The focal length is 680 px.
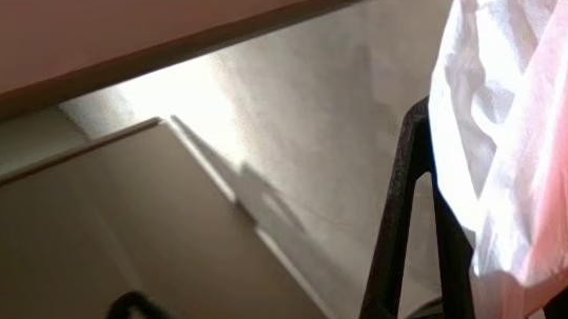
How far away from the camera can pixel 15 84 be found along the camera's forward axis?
66.8 cm

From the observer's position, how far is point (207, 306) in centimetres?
131.1

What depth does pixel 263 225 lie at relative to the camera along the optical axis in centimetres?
141.4

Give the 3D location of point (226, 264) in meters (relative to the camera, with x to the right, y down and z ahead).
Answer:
(-0.108, 0.207, 1.372)

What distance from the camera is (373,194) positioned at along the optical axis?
1.06 meters

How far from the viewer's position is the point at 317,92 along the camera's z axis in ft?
3.53

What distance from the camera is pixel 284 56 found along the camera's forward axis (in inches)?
43.87

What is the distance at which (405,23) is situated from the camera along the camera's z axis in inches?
33.58

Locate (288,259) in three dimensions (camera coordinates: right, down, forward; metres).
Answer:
(0.013, 0.201, 1.383)

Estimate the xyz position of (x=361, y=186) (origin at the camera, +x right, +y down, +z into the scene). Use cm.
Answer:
(12.6, 4.3, 107.3)

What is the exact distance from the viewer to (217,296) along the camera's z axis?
1.33 metres

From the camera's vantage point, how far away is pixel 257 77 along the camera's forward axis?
1.21 meters

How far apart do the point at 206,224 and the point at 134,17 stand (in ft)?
2.50
